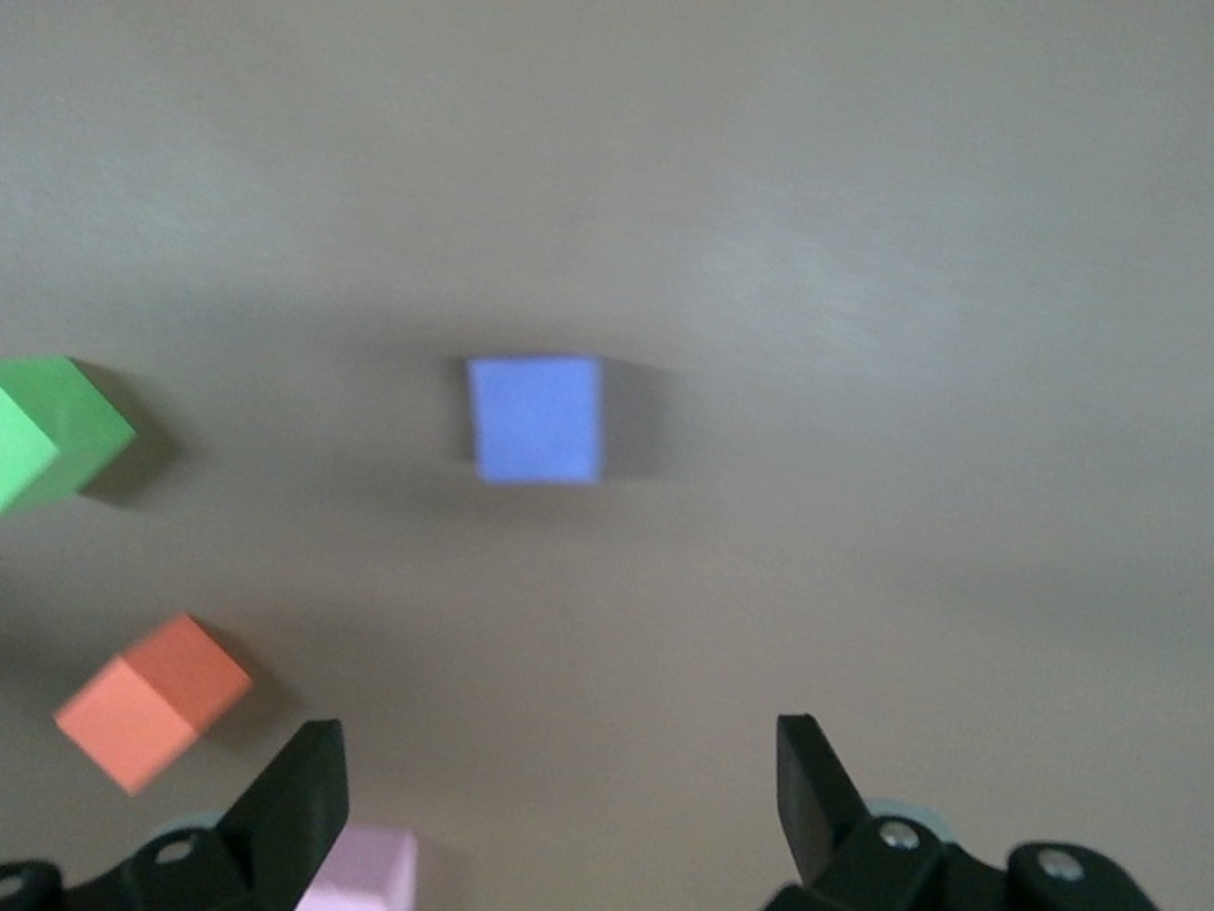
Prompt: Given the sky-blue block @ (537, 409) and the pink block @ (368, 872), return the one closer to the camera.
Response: the sky-blue block

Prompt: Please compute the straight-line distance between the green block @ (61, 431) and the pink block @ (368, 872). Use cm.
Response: 31.0cm

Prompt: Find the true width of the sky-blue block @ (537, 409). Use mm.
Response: 64mm

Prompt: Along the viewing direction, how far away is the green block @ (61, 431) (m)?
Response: 0.384m

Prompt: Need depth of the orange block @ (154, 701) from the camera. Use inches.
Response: 15.9in

